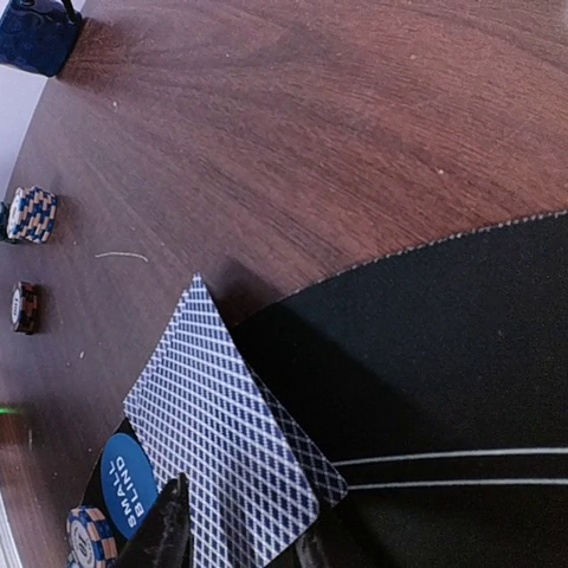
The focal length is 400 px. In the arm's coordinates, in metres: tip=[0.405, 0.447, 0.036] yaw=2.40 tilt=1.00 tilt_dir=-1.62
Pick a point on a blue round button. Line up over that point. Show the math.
Blue round button: pixel (128, 484)
Where the gripper would land: (241, 495)
Gap right in the image ≈ -0.076 m
Gap up in the image ≈ -0.012 m, after correcting for the viewing angle (in raw pixels, the point is above the landing spot)
Image right, in the arm's axes = (cos(yaw), sin(yaw)) = (cos(2.40), sin(2.40)) = (-0.737, 0.675)
Image up, in the arm's axes = (-sin(yaw), cos(yaw)) = (-0.675, -0.737)
Move = gap right * image right + gap up * image up = -0.076 * (-0.737, 0.675) + (-0.012) * (-0.675, -0.737) = (0.064, -0.042) m
Goal = tip + move = (0.405, 0.447) + (0.064, -0.042) = (0.469, 0.405) m
Length of the move = sqrt(0.064^2 + (-0.042)^2) = 0.077 m
Lined up already (within 0.02 m)? 0.077 >= 0.02, so no
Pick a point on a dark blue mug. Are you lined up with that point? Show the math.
Dark blue mug: pixel (36, 34)
Where the gripper would land: (241, 495)
Gap right in the image ≈ -0.226 m
Gap up in the image ≈ 0.356 m
Image right, in the arm's axes = (cos(yaw), sin(yaw)) = (cos(2.40), sin(2.40)) = (-0.737, 0.675)
Image up, in the arm's axes = (-sin(yaw), cos(yaw)) = (-0.675, -0.737)
Move = gap right * image right + gap up * image up = -0.226 * (-0.737, 0.675) + 0.356 * (-0.675, -0.737) = (-0.074, -0.415) m
Goal = tip + move = (0.405, 0.447) + (-0.074, -0.415) = (0.331, 0.032) m
Length of the move = sqrt((-0.074)^2 + (-0.415)^2) = 0.422 m
Lined up (within 0.02 m)? 0.422 >= 0.02, so no
